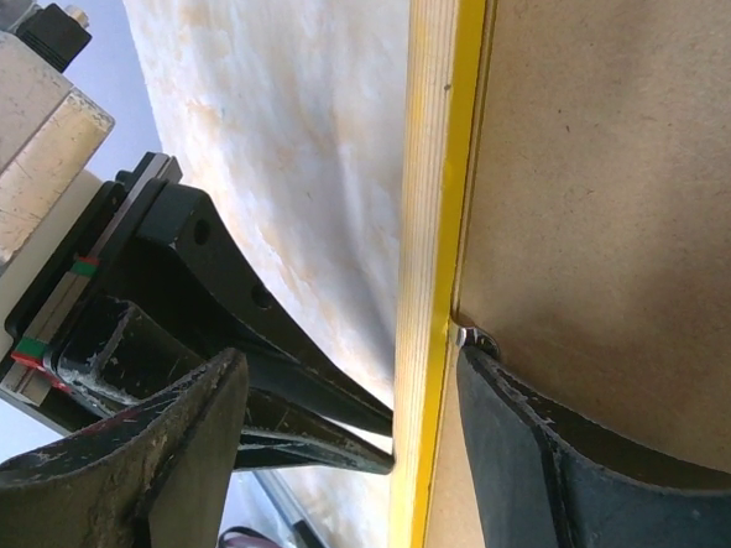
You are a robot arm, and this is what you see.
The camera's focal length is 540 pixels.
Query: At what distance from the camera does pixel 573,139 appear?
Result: Estimated at 9.7 cm.
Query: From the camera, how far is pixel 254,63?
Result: About 22.7 cm.
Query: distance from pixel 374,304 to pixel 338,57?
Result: roughly 9.1 cm
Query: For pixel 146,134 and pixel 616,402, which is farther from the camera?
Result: pixel 146,134
